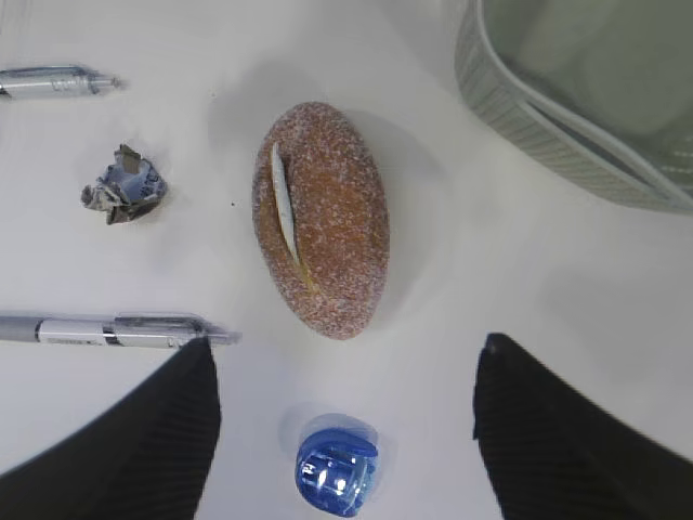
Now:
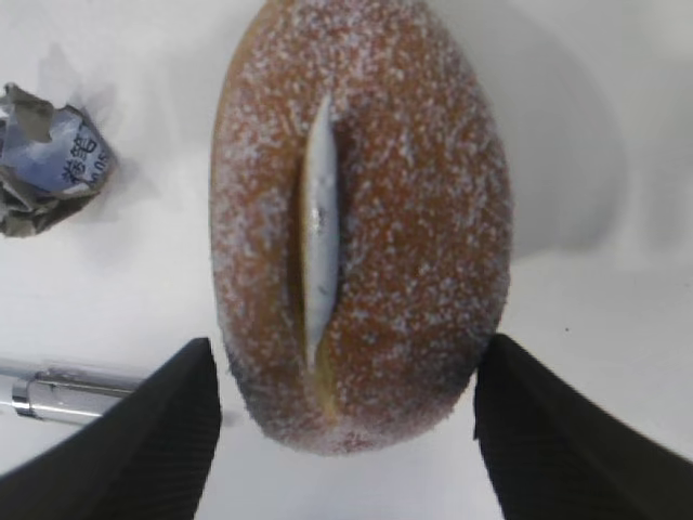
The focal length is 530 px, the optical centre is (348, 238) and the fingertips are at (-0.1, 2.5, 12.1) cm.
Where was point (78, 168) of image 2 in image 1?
[149, 189]
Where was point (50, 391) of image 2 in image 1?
[126, 327]
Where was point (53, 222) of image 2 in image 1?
[137, 216]
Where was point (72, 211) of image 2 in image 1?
[145, 212]
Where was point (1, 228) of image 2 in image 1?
[111, 216]
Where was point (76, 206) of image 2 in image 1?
[148, 209]
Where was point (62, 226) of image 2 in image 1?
[136, 225]
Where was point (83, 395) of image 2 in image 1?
[150, 326]
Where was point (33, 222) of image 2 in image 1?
[128, 214]
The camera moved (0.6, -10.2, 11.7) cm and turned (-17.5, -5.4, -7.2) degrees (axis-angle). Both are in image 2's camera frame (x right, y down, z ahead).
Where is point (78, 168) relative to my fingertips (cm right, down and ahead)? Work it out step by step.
Match in image 1: (149, 189)
Lens distortion: small
Without the rotation = (149, 189) rotated by (17.5, 5.4, 7.2) degrees = (209, -4)
Disparity in y = -4 - 168 = -172 px
Pixels from centre = -4 - 238 = -242 px
Depth = (focal length * move down - pixels from centre * move ahead) / disparity = (530 * (-10.2) - (-242) * 11.7) / (-172) = (-5406 - (-2831.4)) / (-172) = -2574.6 / (-172) = 15.0 cm
Right of the camera = (x - centre x) * depth / focal length = (78 - 348) * 15.0 / 530 = -7.6 cm
Down from the camera = (y - centre y) * depth / focal length = (168 - 238) * 15.0 / 530 = -2.0 cm
From the fingertips = (right, down, depth) - fingertips = (-7.6, -2.0, 15.0) - (-0.1, 2.5, 12.1) = (-7.5, -4.5, 2.9) cm
Between the fingers? no
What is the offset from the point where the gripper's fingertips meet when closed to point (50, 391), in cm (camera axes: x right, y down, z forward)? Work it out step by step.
Match in image 1: (126, 327)
Lens distortion: small
Without the rotation = (126, 327) rotated by (17.5, 5.4, 7.2) degrees = (183, 139)
Disparity in y = 139 - 391 = -252 px
Pixels from centre = 139 - 238 = -99 px
Depth = (focal length * move down - pixels from centre * move ahead) / disparity = (530 * (-10.2) - (-99) * 11.7) / (-252) = (-5406 - (-1158.3)) / (-252) = -4247.7 / (-252) = 16.9 cm
Right of the camera = (x - centre x) * depth / focal length = (50 - 348) * 16.9 / 530 = -9.5 cm
Down from the camera = (y - centre y) * depth / focal length = (391 - 238) * 16.9 / 530 = 4.9 cm
From the fingertips = (right, down, depth) - fingertips = (-9.5, 4.9, 16.9) - (-0.1, 2.5, 12.1) = (-9.4, 2.4, 4.8) cm
Between the fingers? no
